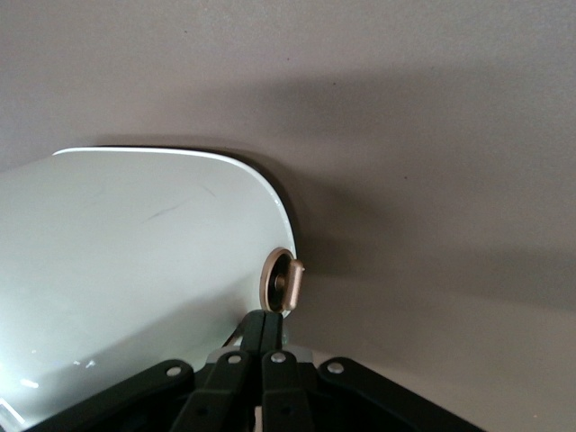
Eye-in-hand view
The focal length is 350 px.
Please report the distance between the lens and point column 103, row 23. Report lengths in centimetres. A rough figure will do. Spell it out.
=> Twenty-two centimetres
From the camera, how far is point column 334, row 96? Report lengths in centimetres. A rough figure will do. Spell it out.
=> Eighteen centimetres
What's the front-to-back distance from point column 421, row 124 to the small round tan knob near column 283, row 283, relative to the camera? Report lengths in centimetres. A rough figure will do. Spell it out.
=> Three centimetres
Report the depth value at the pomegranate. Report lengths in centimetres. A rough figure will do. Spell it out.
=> Not in the image
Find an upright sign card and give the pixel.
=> Not in view
